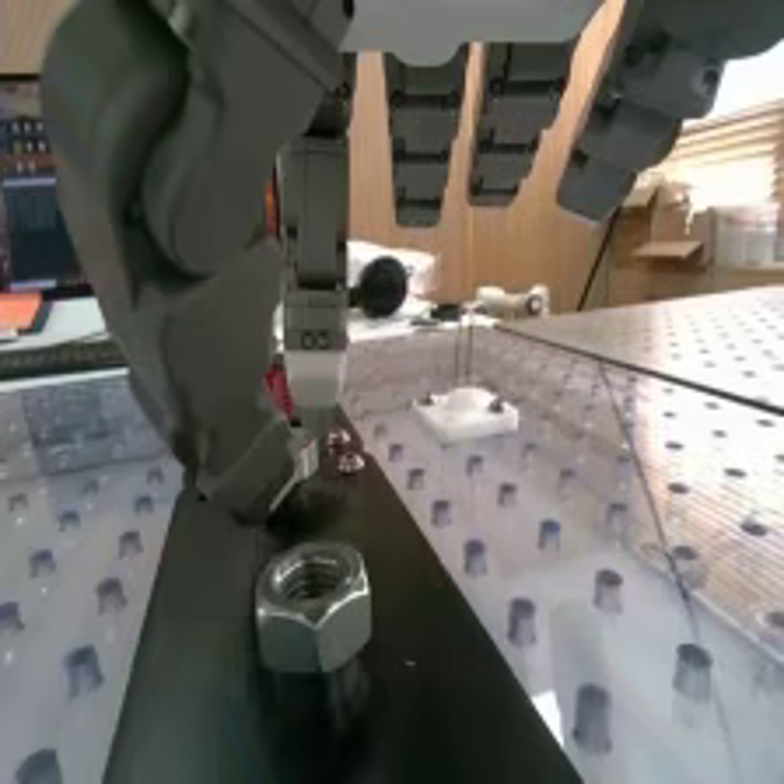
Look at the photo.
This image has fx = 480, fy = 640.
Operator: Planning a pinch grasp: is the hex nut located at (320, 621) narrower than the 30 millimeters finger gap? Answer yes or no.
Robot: yes
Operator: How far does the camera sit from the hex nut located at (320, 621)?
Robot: around 74 millimeters
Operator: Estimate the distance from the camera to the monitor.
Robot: around 916 millimeters
